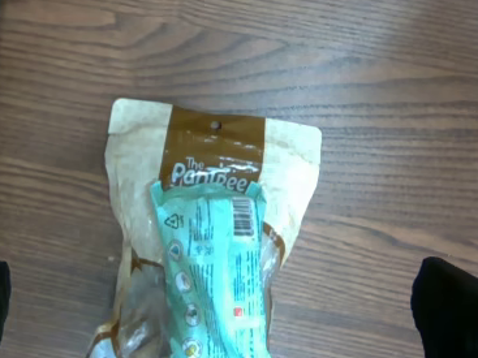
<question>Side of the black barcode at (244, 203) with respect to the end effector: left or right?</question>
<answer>right</answer>
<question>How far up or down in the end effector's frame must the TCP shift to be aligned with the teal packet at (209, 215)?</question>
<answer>9.5 cm down.</answer>
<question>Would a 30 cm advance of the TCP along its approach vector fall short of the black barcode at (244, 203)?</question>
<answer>Nope.</answer>
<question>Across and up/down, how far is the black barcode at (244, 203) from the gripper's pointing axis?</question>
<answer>2.5 cm right / 9.4 cm down.</answer>
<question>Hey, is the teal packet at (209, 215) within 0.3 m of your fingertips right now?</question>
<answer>Yep.</answer>
